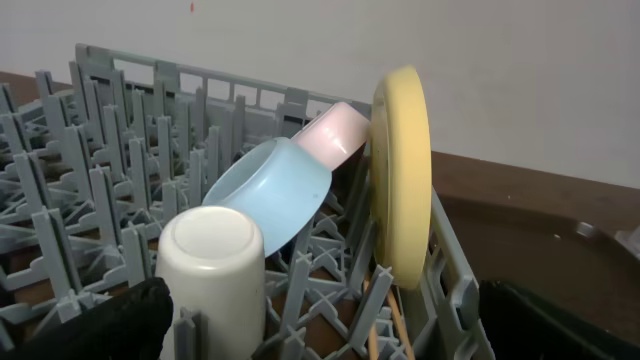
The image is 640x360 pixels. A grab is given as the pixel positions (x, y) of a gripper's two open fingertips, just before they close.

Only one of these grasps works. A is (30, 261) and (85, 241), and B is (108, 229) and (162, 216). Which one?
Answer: A

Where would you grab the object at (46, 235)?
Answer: [[20, 264], [92, 242]]

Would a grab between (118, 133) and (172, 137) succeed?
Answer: No

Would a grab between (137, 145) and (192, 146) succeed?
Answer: Yes

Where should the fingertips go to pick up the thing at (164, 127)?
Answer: [[147, 146], [183, 146]]

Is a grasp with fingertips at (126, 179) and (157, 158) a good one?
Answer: Yes

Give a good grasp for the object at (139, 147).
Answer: [[108, 177], [170, 159]]

